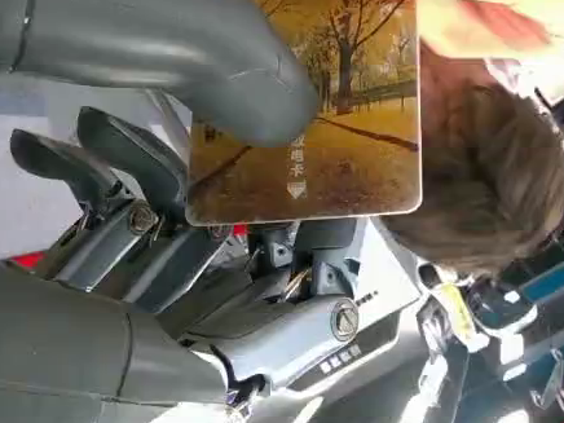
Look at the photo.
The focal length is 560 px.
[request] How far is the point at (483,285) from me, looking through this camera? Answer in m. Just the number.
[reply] 2.02
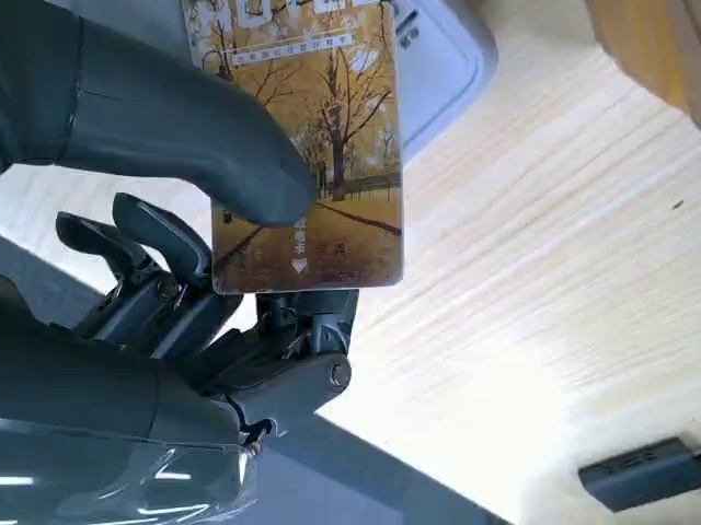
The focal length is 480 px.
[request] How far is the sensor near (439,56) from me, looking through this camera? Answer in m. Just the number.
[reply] 0.14
